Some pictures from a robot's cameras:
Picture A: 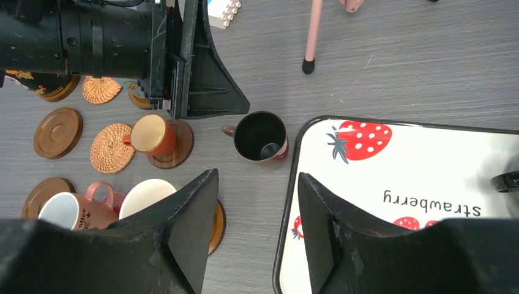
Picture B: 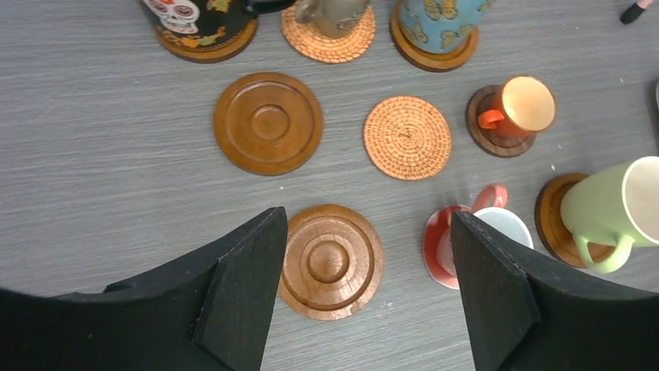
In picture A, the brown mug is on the left.
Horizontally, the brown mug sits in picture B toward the right.
